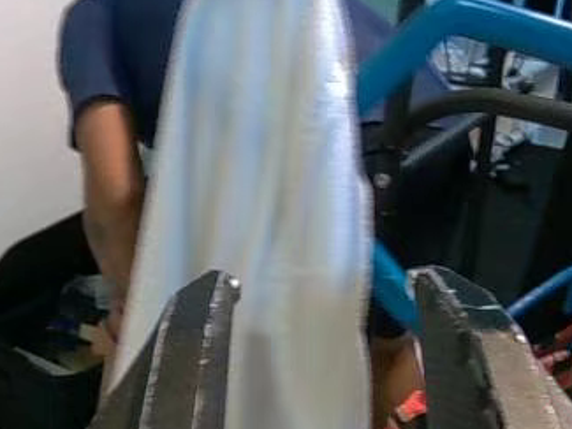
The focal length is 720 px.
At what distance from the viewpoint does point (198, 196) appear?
5.81 inches

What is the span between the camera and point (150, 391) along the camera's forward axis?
0.080 metres

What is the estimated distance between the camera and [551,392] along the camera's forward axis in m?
0.080

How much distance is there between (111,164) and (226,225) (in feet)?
2.411

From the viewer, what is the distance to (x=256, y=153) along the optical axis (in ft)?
0.467

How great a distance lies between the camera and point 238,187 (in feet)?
0.468

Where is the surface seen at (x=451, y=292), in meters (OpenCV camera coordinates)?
(0.022, 0.011, 0.098)

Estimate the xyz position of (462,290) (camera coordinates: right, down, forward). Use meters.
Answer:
(0.024, 0.010, 0.099)

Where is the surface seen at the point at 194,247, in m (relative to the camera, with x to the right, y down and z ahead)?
(-0.019, 0.006, 0.145)

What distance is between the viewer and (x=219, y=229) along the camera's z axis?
0.142 meters

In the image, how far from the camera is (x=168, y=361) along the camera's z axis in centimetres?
8.4

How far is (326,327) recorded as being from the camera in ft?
0.406

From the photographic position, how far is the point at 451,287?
100mm
